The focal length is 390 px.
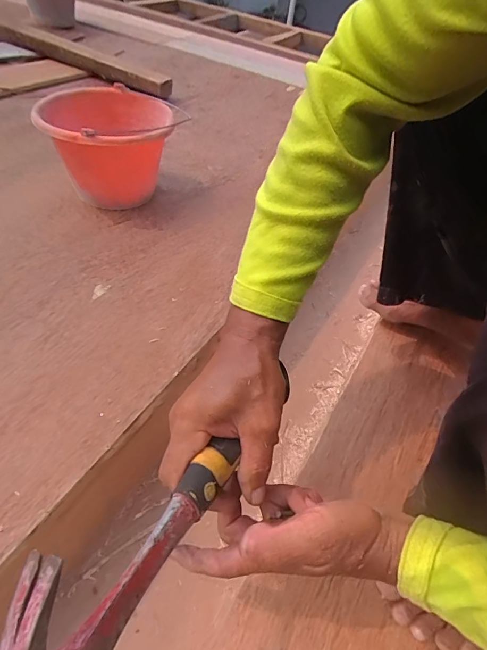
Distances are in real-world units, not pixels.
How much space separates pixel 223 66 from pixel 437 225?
4.844 feet

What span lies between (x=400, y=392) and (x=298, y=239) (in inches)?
13.92

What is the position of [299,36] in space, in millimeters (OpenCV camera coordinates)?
(316, -1638, 2226)

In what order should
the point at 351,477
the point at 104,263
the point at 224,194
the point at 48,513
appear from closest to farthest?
the point at 48,513, the point at 351,477, the point at 104,263, the point at 224,194

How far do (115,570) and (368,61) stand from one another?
63.7 cm

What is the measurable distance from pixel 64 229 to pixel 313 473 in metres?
0.609

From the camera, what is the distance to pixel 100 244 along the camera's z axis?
2.298 feet

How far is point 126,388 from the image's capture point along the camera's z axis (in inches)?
20.24

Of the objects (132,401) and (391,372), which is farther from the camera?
(391,372)

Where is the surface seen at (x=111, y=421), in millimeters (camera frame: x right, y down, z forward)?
(-163, 119, 482)

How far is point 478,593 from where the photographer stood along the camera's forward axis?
0.228 meters

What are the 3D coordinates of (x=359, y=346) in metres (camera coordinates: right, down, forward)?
(0.256, 0.046, 0.863)

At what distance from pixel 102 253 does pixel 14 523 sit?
43.7 centimetres

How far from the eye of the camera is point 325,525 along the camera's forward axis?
0.812 ft

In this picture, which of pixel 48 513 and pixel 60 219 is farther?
pixel 60 219

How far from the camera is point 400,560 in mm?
249

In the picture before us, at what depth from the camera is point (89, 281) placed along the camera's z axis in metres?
0.640

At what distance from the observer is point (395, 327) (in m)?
0.627

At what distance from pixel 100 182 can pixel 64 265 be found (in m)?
0.199

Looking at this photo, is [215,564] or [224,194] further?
[224,194]

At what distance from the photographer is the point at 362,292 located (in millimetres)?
630

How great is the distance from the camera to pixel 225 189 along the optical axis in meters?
0.902

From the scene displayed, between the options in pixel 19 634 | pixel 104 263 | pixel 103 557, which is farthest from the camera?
pixel 104 263
